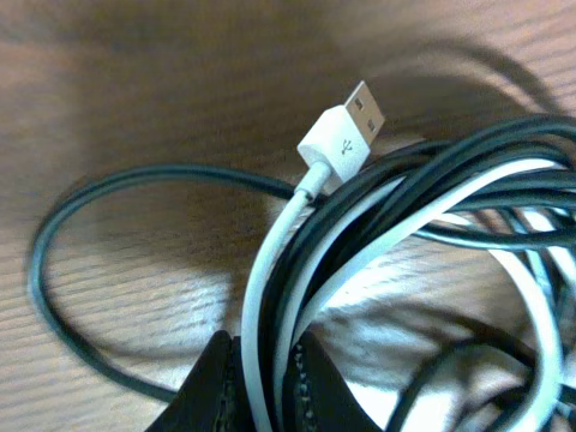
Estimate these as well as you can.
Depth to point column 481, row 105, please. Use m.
From where the picture was taken, point column 481, row 105 is about 0.112 m away.
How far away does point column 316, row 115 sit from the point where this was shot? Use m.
Looking through the camera, point column 316, row 115 is about 0.108 m away.
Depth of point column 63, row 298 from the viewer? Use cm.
Relative to the camera, point column 63, row 298 sits at a depth of 11.4 cm.
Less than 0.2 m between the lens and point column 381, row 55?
Yes.
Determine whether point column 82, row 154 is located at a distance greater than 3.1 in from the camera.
Yes.
